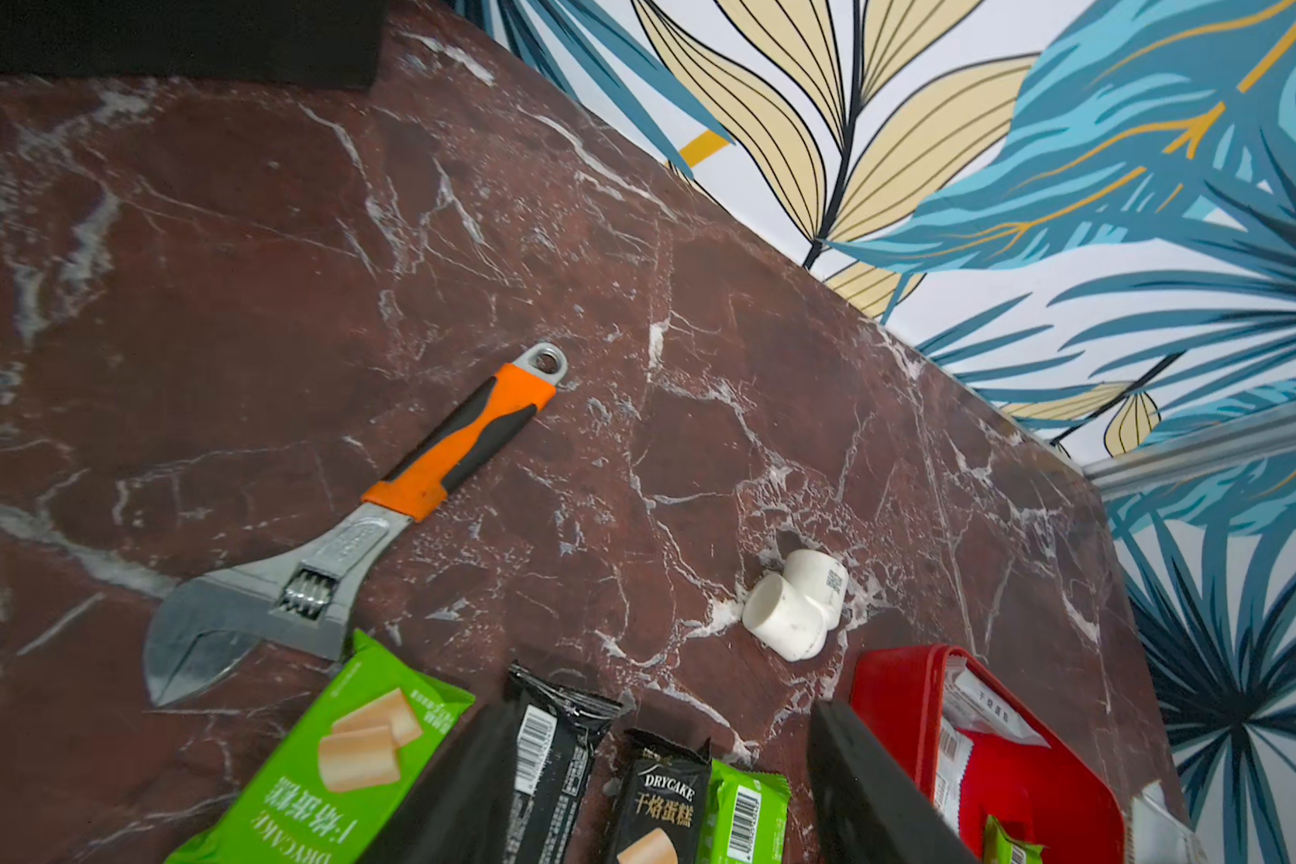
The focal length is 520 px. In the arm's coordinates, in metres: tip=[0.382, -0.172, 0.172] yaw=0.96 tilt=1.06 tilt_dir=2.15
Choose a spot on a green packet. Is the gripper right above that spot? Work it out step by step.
Green packet: pixel (727, 854)
Spot straight below the gripper: (443, 718)
Gap right in the picture: about 0.129 m
Gap up in the picture: about -0.051 m
Picture right, in the arm's axes = (cos(yaw), sin(yaw)) = (cos(0.96), sin(0.96)) = (0.574, 0.819)
Picture up, in the arm's axes = (-sin(yaw), cos(yaw)) = (-0.819, 0.574)
Move = gap right * picture right + gap up * picture up = 0.129 * (0.574, 0.819) + (-0.051) * (-0.819, 0.574) = (0.116, 0.076) m
New position = tip + move = (0.382, -0.172) + (0.116, 0.076) = (0.498, -0.096) m
Distance to move = sqrt(0.116^2 + 0.076^2) = 0.139 m
Lined up (within 0.02 m)? 0.139 >= 0.02, so no
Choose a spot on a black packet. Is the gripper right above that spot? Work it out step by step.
Black packet: pixel (665, 789)
Spot straight below the gripper: (443, 718)
Gap right in the picture: about 0.093 m
Gap up in the picture: about -0.026 m
Picture right, in the arm's axes = (cos(yaw), sin(yaw)) = (cos(0.96), sin(0.96)) = (0.574, 0.819)
Picture up, in the arm's axes = (-sin(yaw), cos(yaw)) = (-0.819, 0.574)
Move = gap right * picture right + gap up * picture up = 0.093 * (0.574, 0.819) + (-0.026) * (-0.819, 0.574) = (0.075, 0.061) m
New position = tip + move = (0.382, -0.172) + (0.075, 0.061) = (0.457, -0.111) m
Distance to move = sqrt(0.075^2 + 0.061^2) = 0.097 m
Lined up (within 0.02 m)? 0.097 >= 0.02, so no
